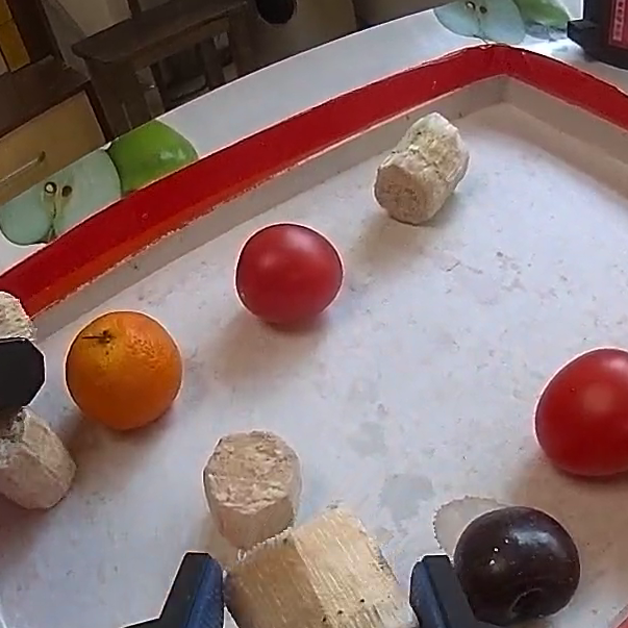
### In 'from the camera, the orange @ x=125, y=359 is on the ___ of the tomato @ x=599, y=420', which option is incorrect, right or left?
Right

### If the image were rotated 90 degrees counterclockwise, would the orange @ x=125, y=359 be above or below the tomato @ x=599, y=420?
Below

